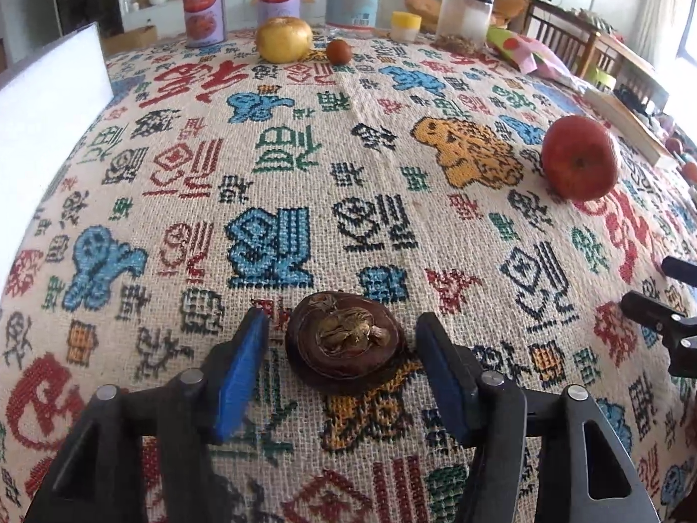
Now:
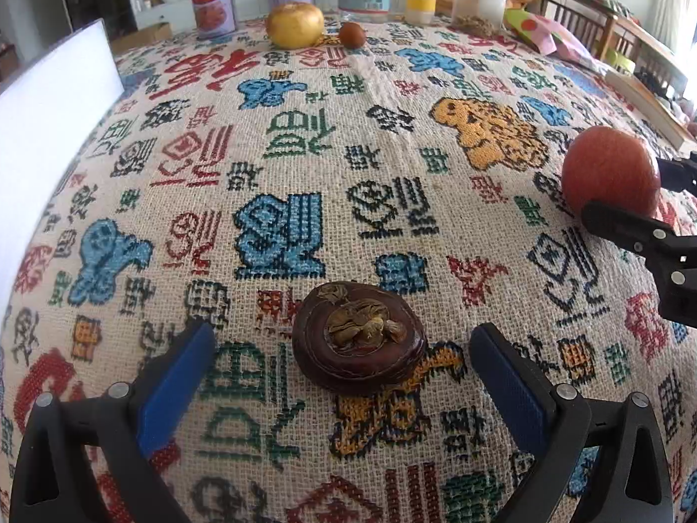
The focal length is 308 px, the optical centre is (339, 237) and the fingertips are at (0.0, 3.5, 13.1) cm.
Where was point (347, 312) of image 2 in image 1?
[336, 319]
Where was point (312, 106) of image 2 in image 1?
[299, 123]
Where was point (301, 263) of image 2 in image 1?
[291, 274]
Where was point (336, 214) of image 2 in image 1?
[322, 228]
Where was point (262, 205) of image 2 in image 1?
[253, 218]
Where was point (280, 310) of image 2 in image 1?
[272, 318]
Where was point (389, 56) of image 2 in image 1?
[374, 73]
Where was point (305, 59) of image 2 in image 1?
[292, 74]
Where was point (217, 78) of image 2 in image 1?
[207, 89]
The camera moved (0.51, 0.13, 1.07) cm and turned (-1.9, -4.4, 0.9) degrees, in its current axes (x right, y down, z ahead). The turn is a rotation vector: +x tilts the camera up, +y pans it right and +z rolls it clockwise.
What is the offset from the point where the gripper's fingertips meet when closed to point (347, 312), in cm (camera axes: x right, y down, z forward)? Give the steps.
Match in image 1: (336, 319)
Lens distortion: small
With the camera's turn undone = (336, 319) rotated by (1.9, 4.4, -0.9) degrees = (361, 308)
Disparity in x = 361 - 347 = 14 px
Pixels from centre = 361 - 339 = 22 px
Depth = (focal length * move right - pixels from centre * move ahead) / disparity = (308 * 0.51 - 22 * 1.07) / 14 = (157.08 - 23.54) / 14 = 133.54 / 14 = 9.5 cm
Right of the camera = (x - centre x) * depth / focal length = (347 - 339) * 9.5 / 308 = 0.2 cm
Down from the camera = (y - centre y) * depth / focal length = (312 - 237) * 9.5 / 308 = 2.3 cm
Offset = (right, down, depth) - fingertips = (0.2, 2.3, 9.5) - (0.0, 3.5, 13.1) = (0.2, -1.2, -3.6) cm
Would the fingertips close on that exact spot? no
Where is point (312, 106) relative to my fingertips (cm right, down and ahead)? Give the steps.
Match in image 1: (299, 123)
Lens distortion: small
With the camera's turn undone = (299, 123) rotated by (1.9, 4.4, -0.9) degrees = (321, 113)
Disparity in x = 321 - 312 = 9 px, too small to triangulate
Depth by eye: about 21.1 cm
Right of the camera: about -2.0 cm
Down from the camera: about -9.6 cm
Offset = (right, down, depth) - fingertips = (-2.0, -9.6, 21.1) - (0.0, 3.5, 13.1) = (-2.0, -13.1, 8.0) cm
Would the fingertips close on that exact spot? no
